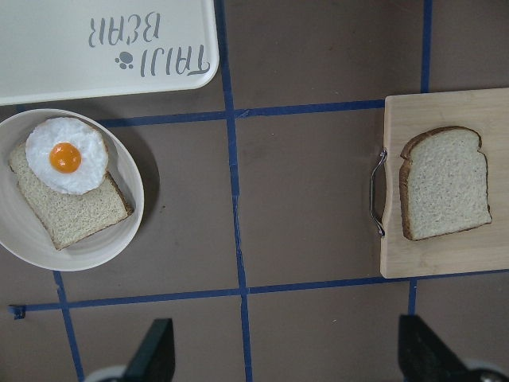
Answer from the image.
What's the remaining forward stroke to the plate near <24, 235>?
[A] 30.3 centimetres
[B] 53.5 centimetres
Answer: A
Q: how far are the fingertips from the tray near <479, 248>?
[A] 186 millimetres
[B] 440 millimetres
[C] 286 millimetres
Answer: B
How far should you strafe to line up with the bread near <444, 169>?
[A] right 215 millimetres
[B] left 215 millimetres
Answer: A
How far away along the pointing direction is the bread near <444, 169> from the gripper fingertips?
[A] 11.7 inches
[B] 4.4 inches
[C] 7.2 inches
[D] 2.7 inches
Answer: A
